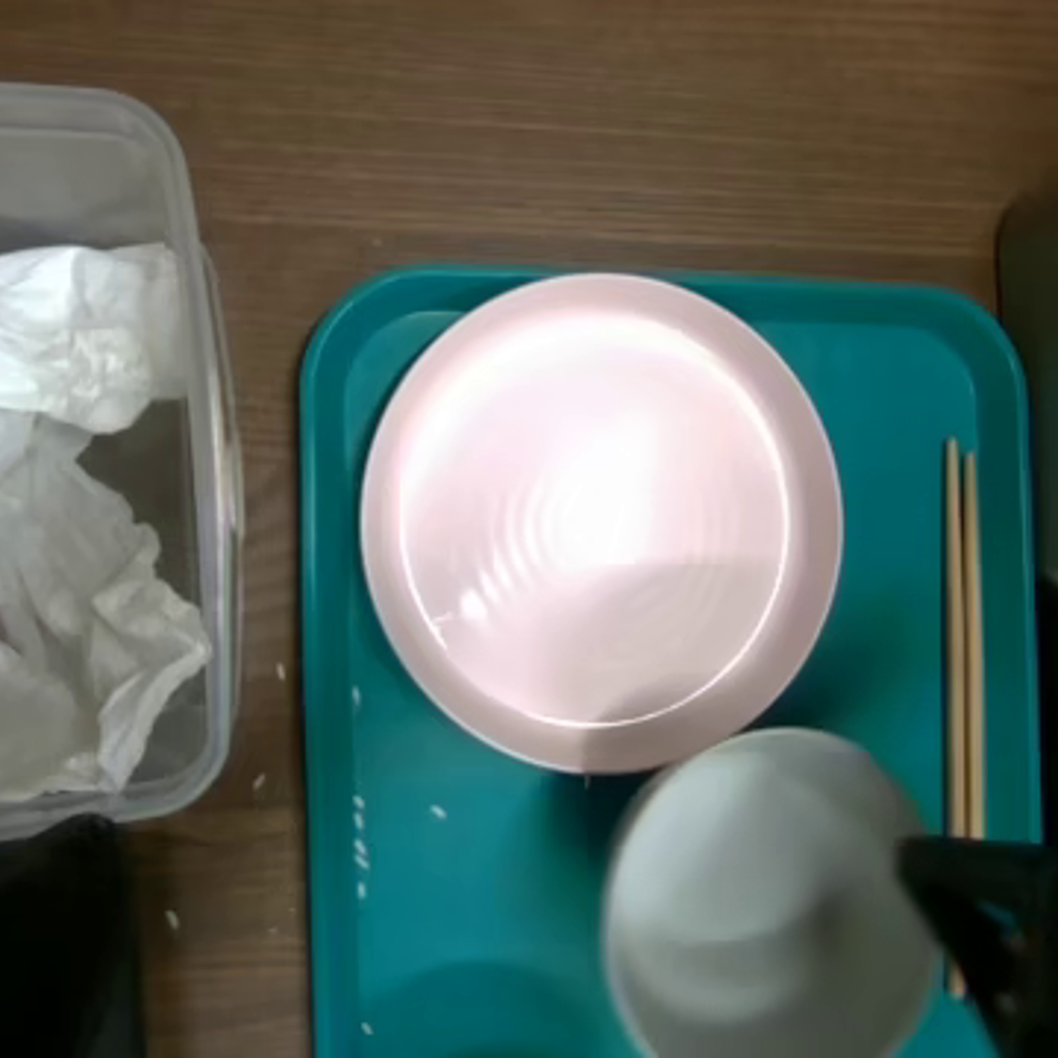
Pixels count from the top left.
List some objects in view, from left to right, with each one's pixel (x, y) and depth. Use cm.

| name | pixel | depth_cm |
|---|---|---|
| teal tray | [454, 897] | 36.0 |
| pink plate | [601, 512] | 37.6 |

